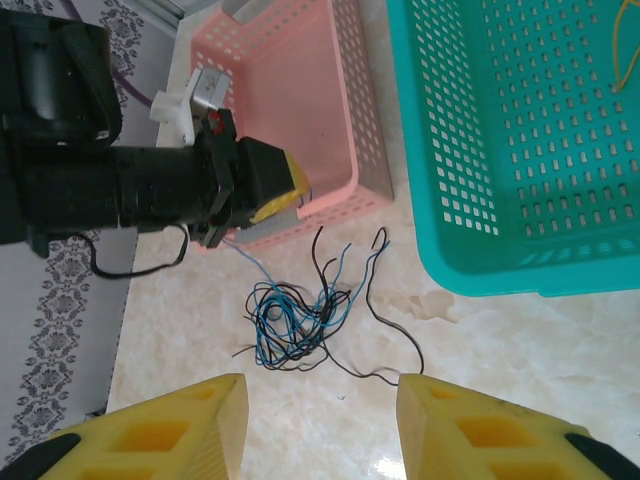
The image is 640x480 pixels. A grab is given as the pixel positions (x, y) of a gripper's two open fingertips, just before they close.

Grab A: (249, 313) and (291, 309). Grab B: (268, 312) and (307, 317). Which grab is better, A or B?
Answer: A

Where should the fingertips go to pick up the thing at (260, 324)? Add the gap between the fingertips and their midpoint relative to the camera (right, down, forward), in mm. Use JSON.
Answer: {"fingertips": [[249, 314], [285, 320]], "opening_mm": 57, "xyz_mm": [-60, 82, 445]}

